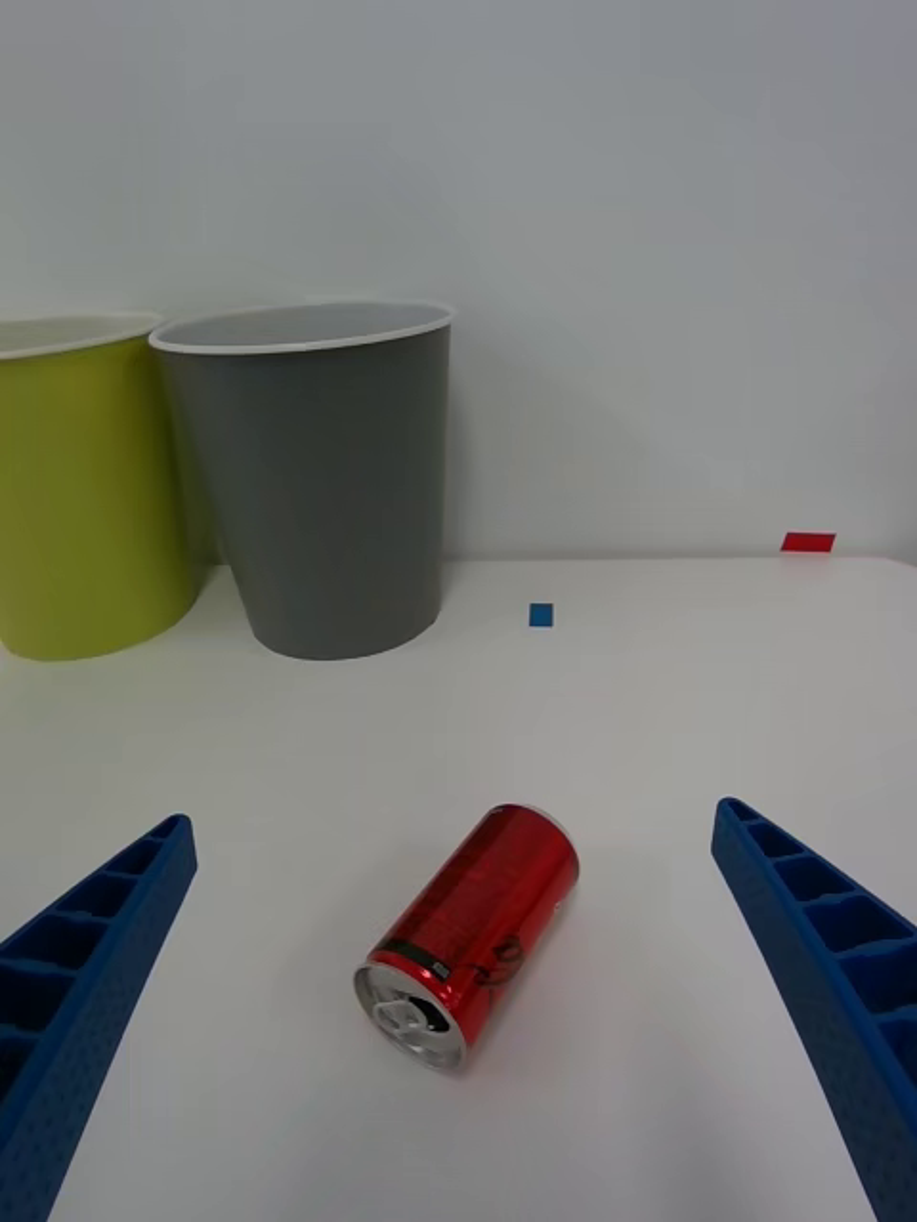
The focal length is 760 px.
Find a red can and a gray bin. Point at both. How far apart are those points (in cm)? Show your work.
Red can: pixel (438, 978), depth ≈ 27.6 cm
Gray bin: pixel (323, 468), depth ≈ 47.1 cm
Offset in the image plane ≈ 23.8 cm
Depth offset = 47.1 - 27.6 = 19.5 cm
Straight-line distance = √(offset in the image plane² + depth offset²) = √(23.8² + 19.5²) = 30.8 cm
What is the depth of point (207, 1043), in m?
0.308
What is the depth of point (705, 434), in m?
0.632
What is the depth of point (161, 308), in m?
0.613
